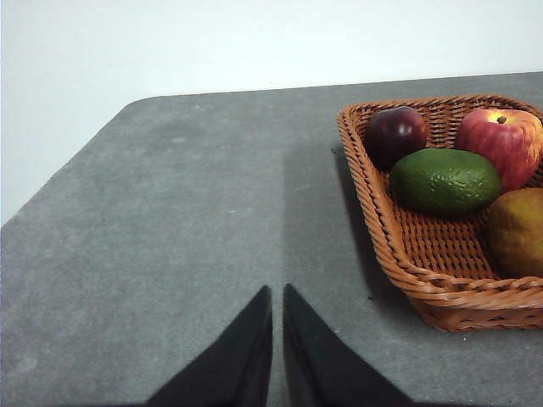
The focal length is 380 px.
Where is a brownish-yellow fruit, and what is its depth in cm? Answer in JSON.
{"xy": [515, 215], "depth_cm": 24.8}
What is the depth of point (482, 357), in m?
0.23
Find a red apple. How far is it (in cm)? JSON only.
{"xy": [506, 136], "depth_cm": 31.4}
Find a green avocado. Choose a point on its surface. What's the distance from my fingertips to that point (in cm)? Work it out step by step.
Where the fingertips would meet: pixel (281, 296), depth ≈ 12.3 cm
Green avocado: pixel (434, 181), depth ≈ 29.6 cm
Forward = object depth − fingertip depth = 29.6 − 12.3 = 17.3 cm
Right of the fingertips ≈ 11.9 cm
Down from the fingertips ≈ -4.7 cm
Straight-line distance = √(forward² + right² + down²) = √(17.3² + 11.9² + (-4.7)²) = 21.5 cm
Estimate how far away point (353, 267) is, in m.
0.30
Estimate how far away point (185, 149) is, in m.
0.51
